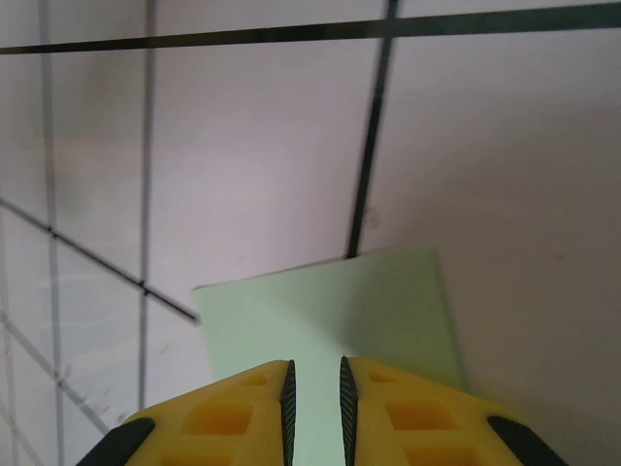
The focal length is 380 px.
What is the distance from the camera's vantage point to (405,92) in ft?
0.29

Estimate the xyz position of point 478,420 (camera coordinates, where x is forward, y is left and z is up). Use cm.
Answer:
(6.2, -2.7, -3.0)

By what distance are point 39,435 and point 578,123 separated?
38.1 centimetres

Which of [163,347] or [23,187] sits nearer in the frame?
[163,347]

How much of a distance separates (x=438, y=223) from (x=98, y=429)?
232mm

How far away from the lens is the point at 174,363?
0.16 m

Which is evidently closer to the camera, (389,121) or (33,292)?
(389,121)

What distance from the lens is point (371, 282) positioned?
99mm

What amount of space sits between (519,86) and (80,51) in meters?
0.19

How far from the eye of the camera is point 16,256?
27.0cm

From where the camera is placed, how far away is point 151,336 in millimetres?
170

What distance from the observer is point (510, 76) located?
0.07 m

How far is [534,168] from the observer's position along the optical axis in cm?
7.4

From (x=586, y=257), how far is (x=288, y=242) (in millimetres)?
73

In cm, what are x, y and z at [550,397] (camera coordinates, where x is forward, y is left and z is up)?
(7.7, -4.9, -3.3)

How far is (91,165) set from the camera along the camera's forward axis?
7.25 inches

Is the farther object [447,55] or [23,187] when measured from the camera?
[23,187]
